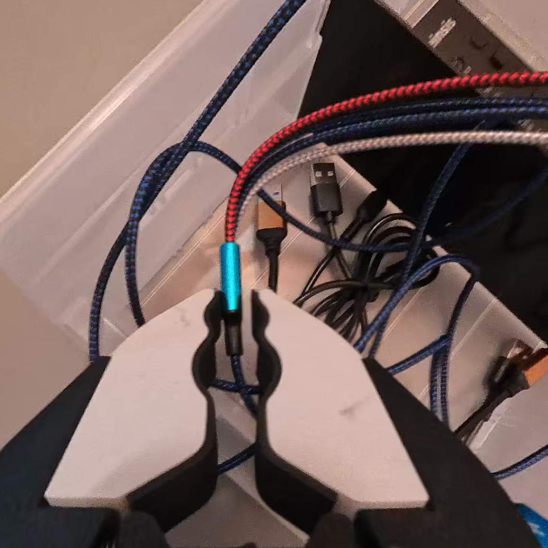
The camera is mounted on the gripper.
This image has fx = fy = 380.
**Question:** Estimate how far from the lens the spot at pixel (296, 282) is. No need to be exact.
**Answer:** Roughly 0.20 metres

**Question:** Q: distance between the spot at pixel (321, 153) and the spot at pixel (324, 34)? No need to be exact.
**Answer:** Roughly 0.06 metres

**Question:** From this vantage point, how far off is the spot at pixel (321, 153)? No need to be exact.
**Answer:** Roughly 0.13 metres

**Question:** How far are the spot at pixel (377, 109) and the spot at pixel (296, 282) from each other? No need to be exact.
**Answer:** Roughly 0.09 metres

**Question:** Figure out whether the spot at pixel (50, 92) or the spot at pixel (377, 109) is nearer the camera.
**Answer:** The spot at pixel (377, 109)

